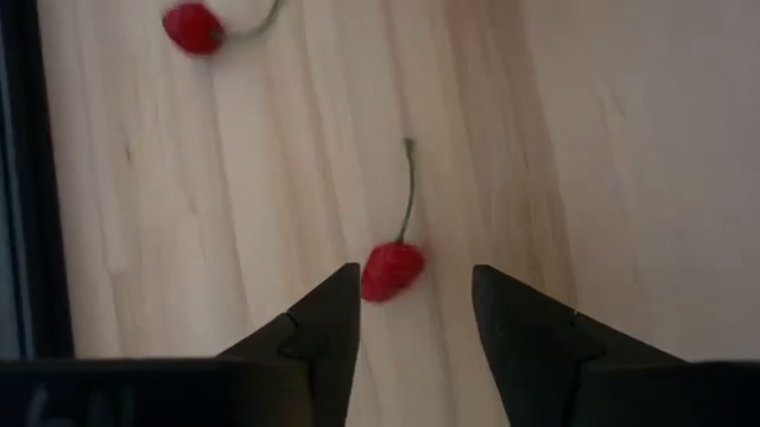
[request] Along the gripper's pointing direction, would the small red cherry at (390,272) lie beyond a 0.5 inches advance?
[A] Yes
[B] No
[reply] A
